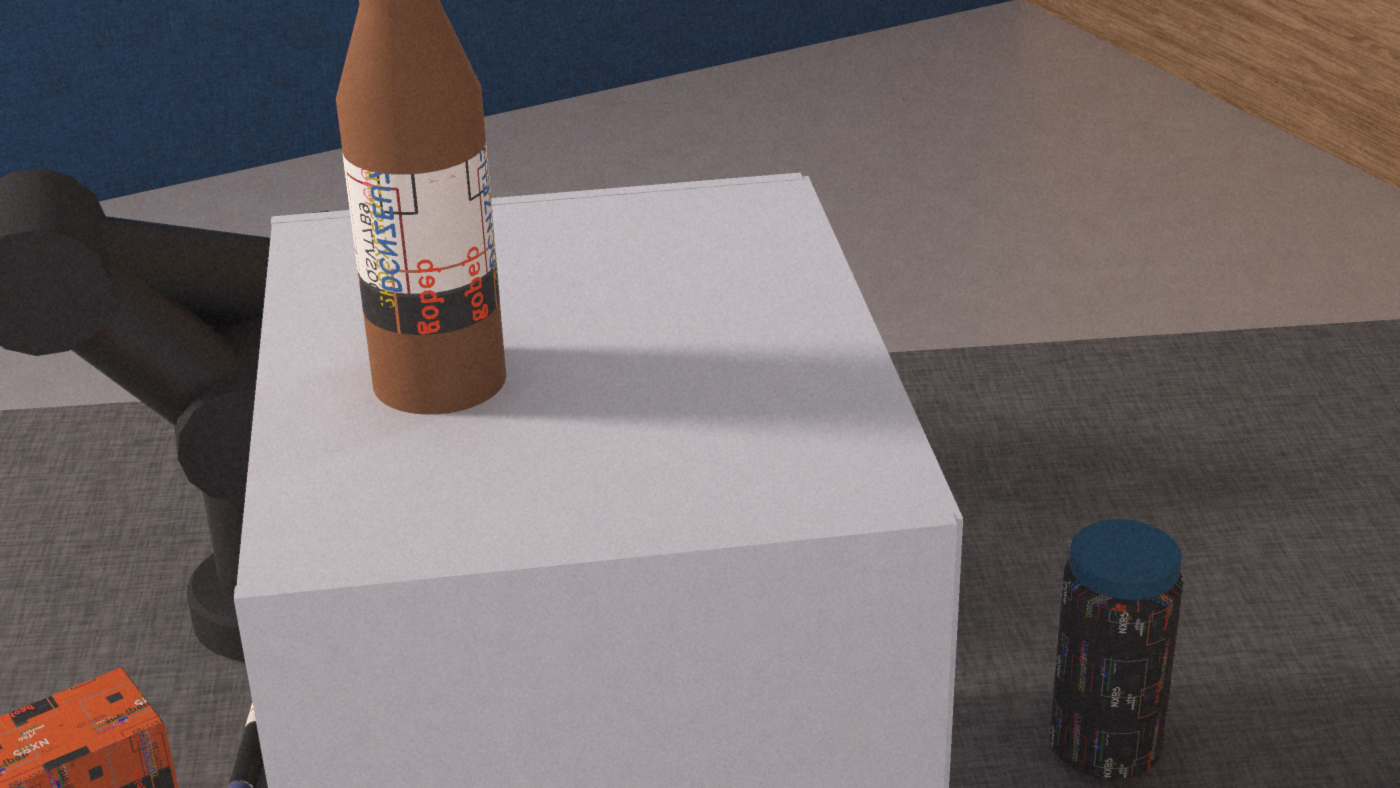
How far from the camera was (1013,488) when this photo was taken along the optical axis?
146.1cm

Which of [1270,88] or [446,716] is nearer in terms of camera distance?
[446,716]

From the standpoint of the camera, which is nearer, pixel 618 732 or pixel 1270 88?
pixel 618 732

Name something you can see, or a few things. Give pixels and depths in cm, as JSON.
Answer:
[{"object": "jar", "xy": [1116, 648], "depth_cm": 113.3}]

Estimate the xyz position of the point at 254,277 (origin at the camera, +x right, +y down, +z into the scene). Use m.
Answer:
(-0.285, -0.075, 1.269)

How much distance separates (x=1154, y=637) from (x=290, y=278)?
0.524 m

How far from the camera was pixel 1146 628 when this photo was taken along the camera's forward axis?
3.694 feet

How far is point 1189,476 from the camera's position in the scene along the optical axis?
4.817 feet

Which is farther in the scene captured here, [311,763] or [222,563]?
[222,563]

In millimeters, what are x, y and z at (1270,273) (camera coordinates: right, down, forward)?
(1042, -220, 3622)

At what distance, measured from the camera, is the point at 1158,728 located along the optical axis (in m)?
1.177

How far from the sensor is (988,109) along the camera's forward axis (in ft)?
14.110

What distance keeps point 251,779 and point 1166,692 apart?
0.547 metres

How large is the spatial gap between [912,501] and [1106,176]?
3.311 m

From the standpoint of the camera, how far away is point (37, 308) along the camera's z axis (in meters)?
1.147

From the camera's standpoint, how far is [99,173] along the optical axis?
3984 millimetres

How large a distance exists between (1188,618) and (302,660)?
28.77 inches

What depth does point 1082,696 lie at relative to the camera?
1.161 m
